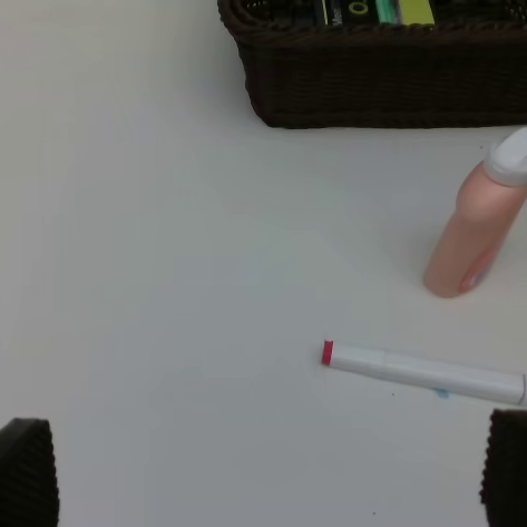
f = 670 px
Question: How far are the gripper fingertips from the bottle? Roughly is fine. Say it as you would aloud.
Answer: twelve inches

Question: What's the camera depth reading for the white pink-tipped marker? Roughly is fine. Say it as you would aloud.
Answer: sixteen inches

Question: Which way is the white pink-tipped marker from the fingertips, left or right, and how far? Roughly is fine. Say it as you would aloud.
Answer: five inches right

